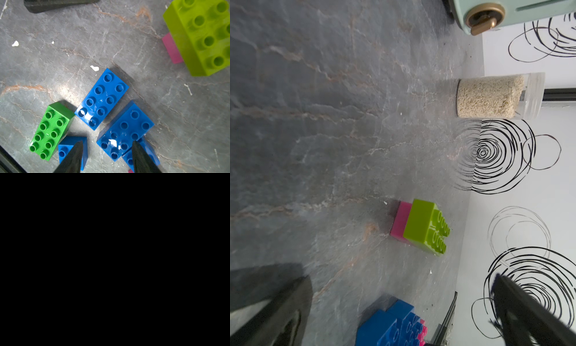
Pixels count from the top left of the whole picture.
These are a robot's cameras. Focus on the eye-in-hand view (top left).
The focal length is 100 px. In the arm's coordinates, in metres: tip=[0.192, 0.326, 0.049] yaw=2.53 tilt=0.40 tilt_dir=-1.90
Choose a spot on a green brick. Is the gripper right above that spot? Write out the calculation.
Green brick: pixel (52, 131)
Spot straight below the gripper: (110, 136)
Gap right in the picture ≈ -0.072 m
Gap up in the picture ≈ 0.000 m
Picture right, in the arm's axes = (cos(yaw), sin(yaw)) = (cos(2.53), sin(2.53)) = (-0.819, 0.574)
Picture up, in the arm's axes = (-sin(yaw), cos(yaw)) = (-0.574, -0.819)
Move = gap right * picture right + gap up * picture up = -0.072 * (-0.819, 0.574) + 0.000 * (-0.574, -0.819) = (0.059, -0.041) m
Target = tip + move = (0.192, 0.326) + (0.059, -0.041) = (0.251, 0.285) m
Distance to move = sqrt(0.059^2 + (-0.041)^2) = 0.072 m
Lined up (within 0.02 m)? 0.072 >= 0.02, so no
